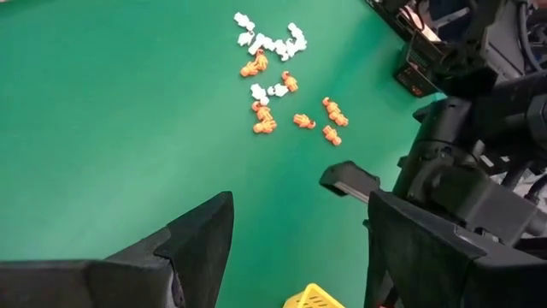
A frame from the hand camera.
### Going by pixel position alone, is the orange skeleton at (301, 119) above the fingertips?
yes

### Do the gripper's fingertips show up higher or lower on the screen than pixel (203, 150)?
lower

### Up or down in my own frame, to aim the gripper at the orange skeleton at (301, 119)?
down

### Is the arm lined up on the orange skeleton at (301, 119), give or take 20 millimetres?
no

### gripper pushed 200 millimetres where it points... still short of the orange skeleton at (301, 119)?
yes

